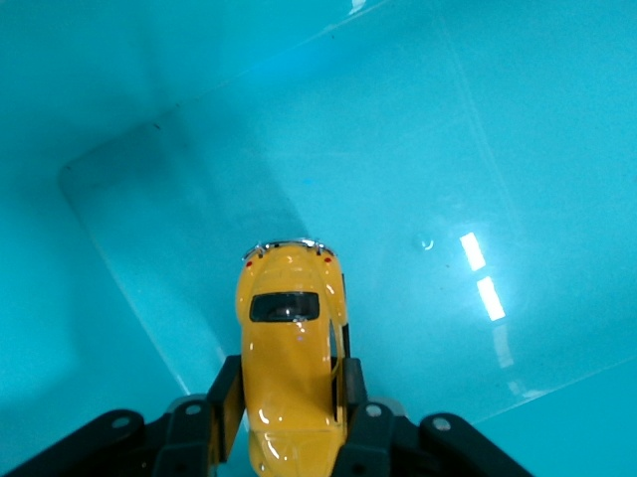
Estimate the depth separation of point (428, 218) relative to the yellow beetle car at (290, 349).
about 4.7 centimeters
Looking at this photo, what's the depth of point (222, 107)?
about 18.0 centimeters
Check whether the distance from the camera to point (563, 208) is below 9 centimeters. Answer yes or no.
no
Give me the range from the camera to point (65, 82).
about 12.8 centimeters
